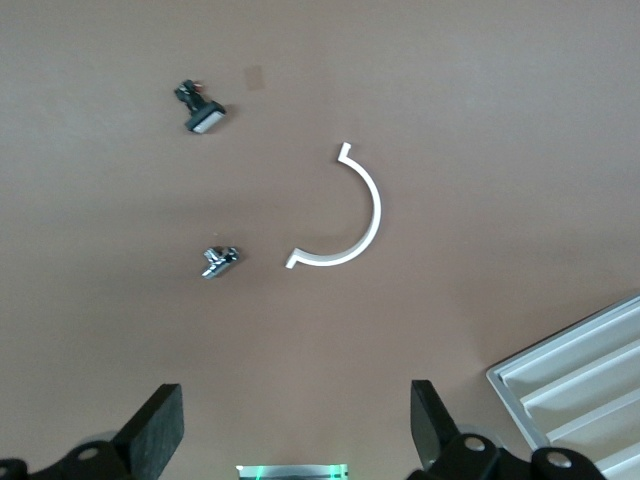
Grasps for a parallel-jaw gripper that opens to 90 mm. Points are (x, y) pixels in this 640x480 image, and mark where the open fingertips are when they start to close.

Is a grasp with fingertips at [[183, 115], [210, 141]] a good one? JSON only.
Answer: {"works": true}

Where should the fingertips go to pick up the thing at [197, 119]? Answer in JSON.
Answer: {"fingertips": [[179, 124], [210, 93]]}

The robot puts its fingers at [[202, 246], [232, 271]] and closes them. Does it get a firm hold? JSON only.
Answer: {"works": true}

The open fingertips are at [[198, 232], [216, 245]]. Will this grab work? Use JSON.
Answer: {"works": false, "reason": "misses"}

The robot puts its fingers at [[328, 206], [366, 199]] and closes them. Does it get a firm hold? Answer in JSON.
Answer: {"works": false, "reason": "misses"}

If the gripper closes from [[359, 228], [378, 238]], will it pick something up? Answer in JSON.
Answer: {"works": true}

